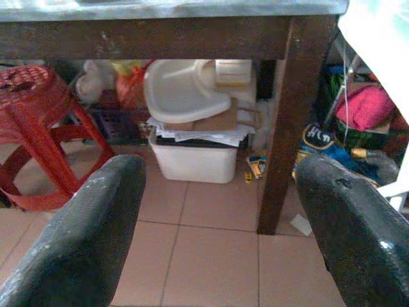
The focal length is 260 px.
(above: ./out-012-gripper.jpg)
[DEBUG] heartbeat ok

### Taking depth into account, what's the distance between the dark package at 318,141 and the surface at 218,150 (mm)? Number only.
333

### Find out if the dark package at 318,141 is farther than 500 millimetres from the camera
Yes

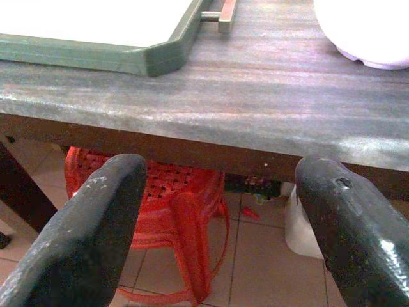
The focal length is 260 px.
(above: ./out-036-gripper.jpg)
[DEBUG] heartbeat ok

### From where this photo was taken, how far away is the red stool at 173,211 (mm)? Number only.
419

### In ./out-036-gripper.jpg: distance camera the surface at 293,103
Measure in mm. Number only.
177

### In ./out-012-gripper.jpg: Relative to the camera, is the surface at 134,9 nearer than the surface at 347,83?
Yes

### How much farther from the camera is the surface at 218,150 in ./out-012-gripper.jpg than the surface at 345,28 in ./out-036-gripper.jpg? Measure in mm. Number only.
690

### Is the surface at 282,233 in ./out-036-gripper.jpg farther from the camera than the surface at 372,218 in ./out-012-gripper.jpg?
Yes

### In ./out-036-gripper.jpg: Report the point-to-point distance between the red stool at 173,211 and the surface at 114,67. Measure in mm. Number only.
275

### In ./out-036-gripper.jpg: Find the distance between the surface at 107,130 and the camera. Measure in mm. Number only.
179

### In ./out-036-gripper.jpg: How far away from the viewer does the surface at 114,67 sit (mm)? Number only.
194

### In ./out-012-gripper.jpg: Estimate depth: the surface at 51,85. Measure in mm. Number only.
774

